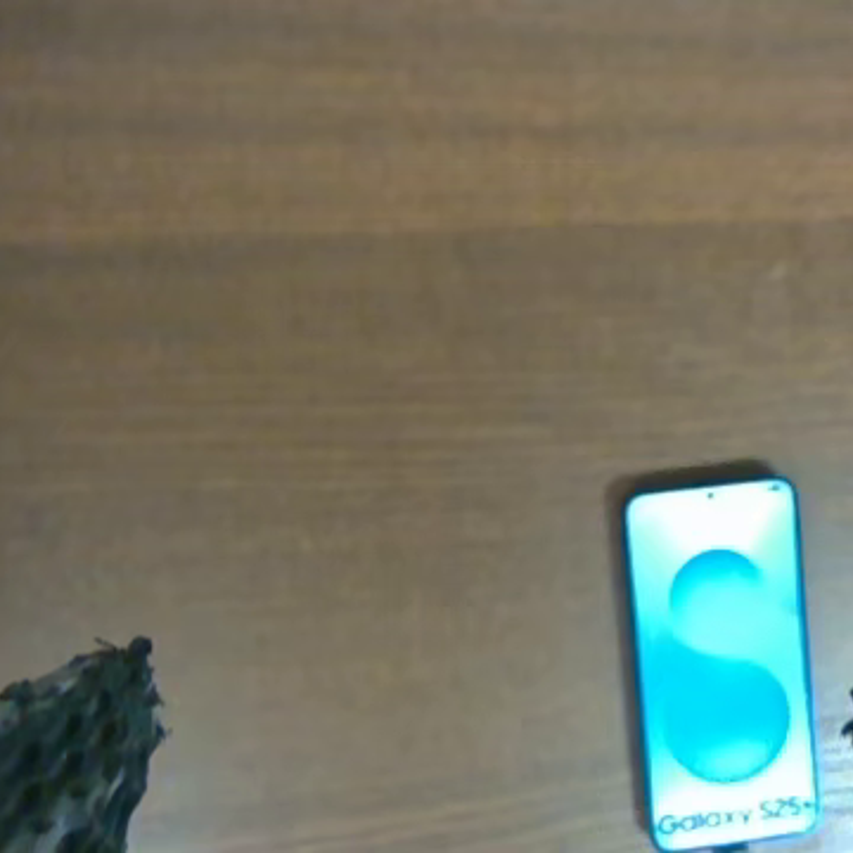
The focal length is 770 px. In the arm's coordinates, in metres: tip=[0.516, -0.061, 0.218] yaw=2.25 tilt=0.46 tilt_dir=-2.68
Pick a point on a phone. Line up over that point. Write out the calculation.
Phone: pixel (714, 531)
Where the gripper would land: (460, 503)
Gap right in the image ~ 0.106 m
Gap up in the image ~ -0.011 m
Image right, in the arm's axes = (cos(yaw), sin(yaw)) = (cos(2.25), sin(2.25)) = (-0.628, 0.778)
Image up, in the arm's axes = (-sin(yaw), cos(yaw)) = (-0.778, -0.628)
Move = gap right * image right + gap up * image up = 0.106 * (-0.628, 0.778) + (-0.011) * (-0.778, -0.628) = (-0.058, 0.089) m
Target = tip + move = (0.516, -0.061) + (-0.058, 0.089) = (0.458, 0.028) m
Distance to move = sqrt((-0.058)**2 + 0.089**2) = 0.106 m
Already lined up (within 0.02 m)? 0.106 >= 0.02, so no
